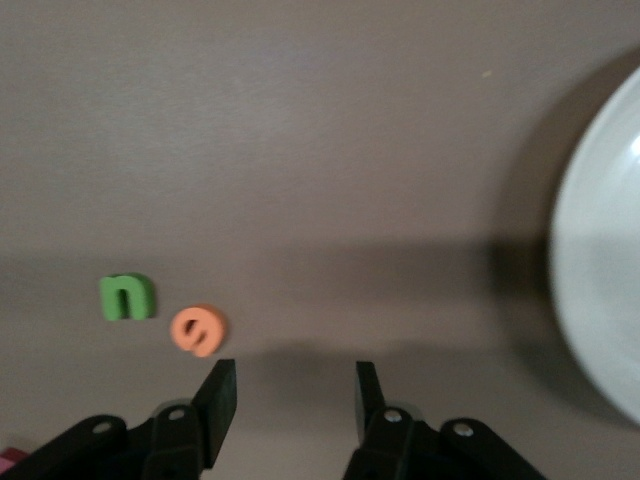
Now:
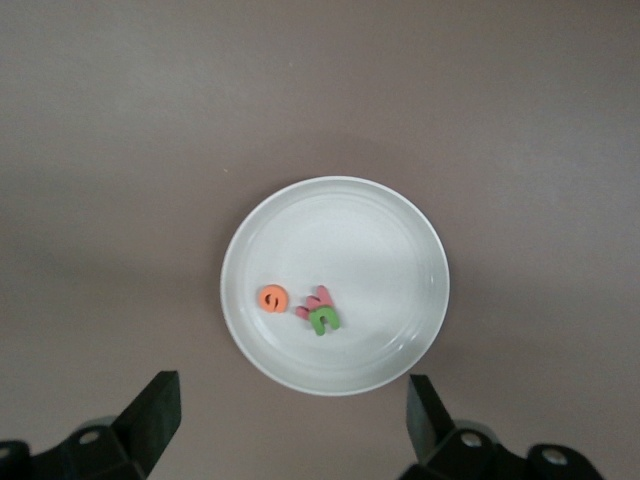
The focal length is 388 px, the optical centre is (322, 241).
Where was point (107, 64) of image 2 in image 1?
out of view
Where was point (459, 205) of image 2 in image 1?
out of view
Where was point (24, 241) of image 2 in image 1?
[159, 295]
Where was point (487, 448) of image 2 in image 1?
on the gripper
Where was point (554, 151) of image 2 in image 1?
out of view
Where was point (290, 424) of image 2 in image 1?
out of view
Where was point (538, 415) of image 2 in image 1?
out of view
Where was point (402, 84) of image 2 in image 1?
out of view
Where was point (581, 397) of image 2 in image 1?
out of view
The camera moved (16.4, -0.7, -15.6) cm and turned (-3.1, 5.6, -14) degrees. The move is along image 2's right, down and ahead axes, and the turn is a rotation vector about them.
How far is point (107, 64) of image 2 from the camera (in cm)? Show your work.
Same point in image 1: out of view, so can't triangulate
Depth by eye ≈ 32.4 cm
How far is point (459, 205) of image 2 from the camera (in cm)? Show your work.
Same point in image 1: out of view, so can't triangulate
Depth by eye ≈ 34.8 cm
